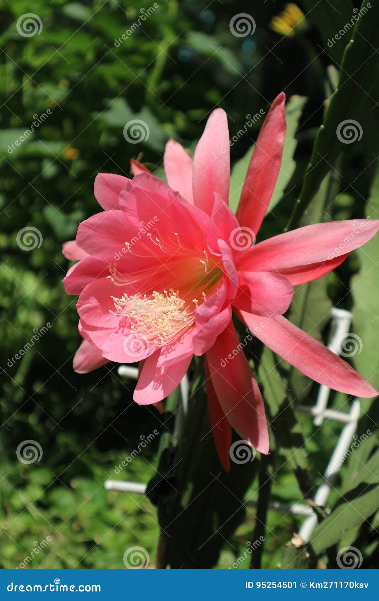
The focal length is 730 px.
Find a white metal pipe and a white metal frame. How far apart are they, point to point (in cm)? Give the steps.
White metal pipe: pixel (332, 468), depth: about 41.0 cm
White metal frame: pixel (313, 411), depth: about 43.9 cm
Gap in the image plane: about 2.8 cm
Depth gap = 43.9 - 41.0 = 2.9 cm
Straight-line distance = sqrt(gap in the image plane^2 + depth gap^2) = sqrt(2.8^2 + 2.9^2) = 4.0 cm
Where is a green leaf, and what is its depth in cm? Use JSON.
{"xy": [286, 159], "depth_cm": 37.3}
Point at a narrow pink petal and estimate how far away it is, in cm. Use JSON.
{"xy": [264, 168], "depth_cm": 32.6}
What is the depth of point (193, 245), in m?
0.338
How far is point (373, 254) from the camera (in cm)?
37.5
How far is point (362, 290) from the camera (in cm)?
38.7
